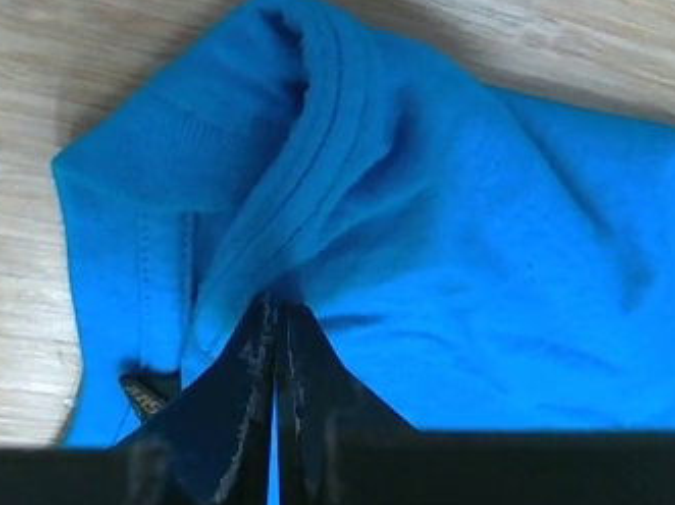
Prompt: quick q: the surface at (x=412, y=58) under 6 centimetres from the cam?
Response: no

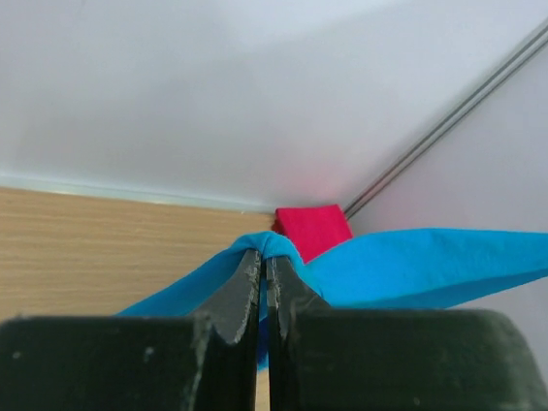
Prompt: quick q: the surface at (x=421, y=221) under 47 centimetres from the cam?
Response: no

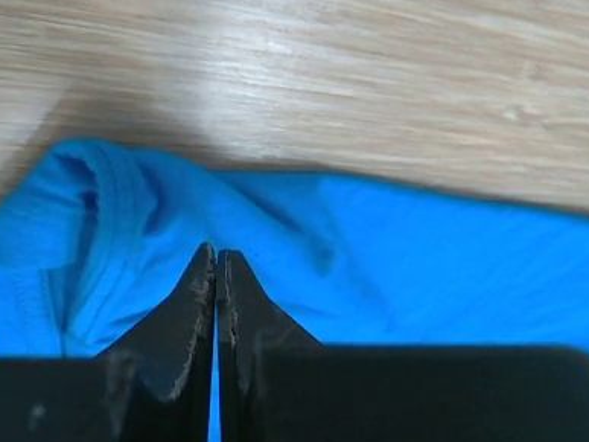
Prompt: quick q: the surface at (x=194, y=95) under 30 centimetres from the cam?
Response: yes

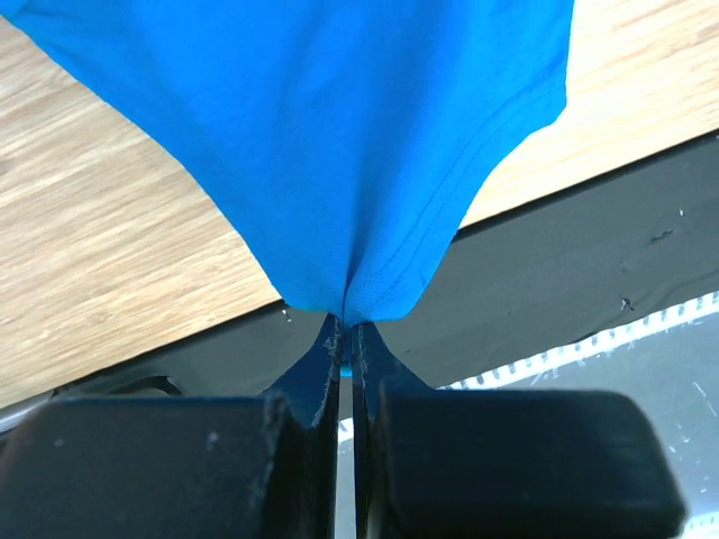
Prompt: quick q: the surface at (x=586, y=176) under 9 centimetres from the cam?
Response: no

